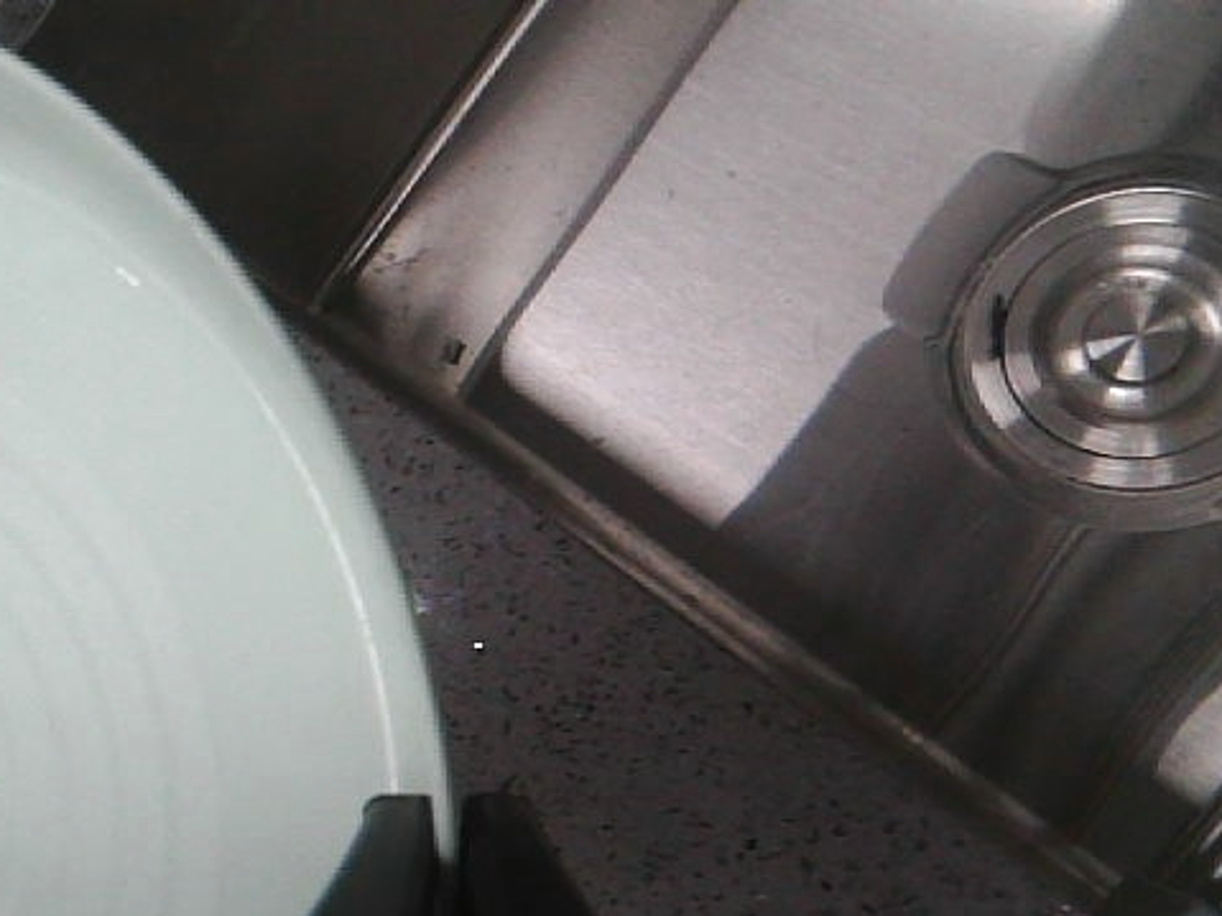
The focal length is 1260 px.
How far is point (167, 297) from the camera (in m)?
0.139
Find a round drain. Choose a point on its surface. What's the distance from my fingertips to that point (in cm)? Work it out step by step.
Where the fingertips would meet: pixel (454, 885), depth ≈ 12.0 cm
Round drain: pixel (1113, 325), depth ≈ 45.6 cm
Forward = object depth − fingertip depth = 45.6 − 12.0 = 33.6 cm
Right of the fingertips ≈ 23.7 cm
Down from the fingertips ≈ -11.9 cm
Straight-line distance = √(forward² + right² + down²) = √(33.6² + 23.7² + (-11.9)²) = 42.8 cm
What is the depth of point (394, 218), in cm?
51.4
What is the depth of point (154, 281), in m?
0.139
